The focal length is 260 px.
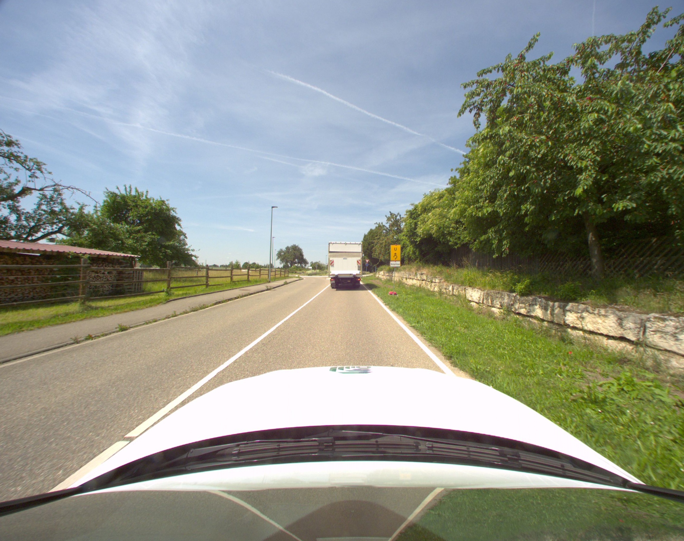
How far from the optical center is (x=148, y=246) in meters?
21.2

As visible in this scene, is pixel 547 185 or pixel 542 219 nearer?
pixel 547 185

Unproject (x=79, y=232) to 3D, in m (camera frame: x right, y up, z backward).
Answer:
(-16.87, 2.30, -16.16)

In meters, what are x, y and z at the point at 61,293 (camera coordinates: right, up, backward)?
(-12.19, -1.03, -10.93)

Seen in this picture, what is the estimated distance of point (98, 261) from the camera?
13.2 meters

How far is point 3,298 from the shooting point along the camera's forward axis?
30.4 feet

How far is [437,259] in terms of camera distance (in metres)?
20.5

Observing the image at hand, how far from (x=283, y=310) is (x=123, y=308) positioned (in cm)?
551

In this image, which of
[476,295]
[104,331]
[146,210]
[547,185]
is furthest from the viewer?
[146,210]

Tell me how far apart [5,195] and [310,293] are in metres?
17.4

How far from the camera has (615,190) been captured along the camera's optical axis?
502 centimetres

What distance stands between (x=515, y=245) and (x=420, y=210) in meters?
8.84

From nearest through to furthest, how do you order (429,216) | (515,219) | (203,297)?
(515,219) < (203,297) < (429,216)

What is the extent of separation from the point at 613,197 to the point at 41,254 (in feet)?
60.4

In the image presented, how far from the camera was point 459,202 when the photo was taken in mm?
9993

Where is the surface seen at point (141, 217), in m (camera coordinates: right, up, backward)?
(-17.27, 4.29, -21.52)

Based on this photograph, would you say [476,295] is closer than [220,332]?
No

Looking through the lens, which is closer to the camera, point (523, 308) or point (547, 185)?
point (547, 185)

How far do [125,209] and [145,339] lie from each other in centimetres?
2249

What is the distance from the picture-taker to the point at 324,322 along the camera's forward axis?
767 centimetres

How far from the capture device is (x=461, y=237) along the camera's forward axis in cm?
1438

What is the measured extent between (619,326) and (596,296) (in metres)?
1.16

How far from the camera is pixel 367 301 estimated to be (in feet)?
41.4
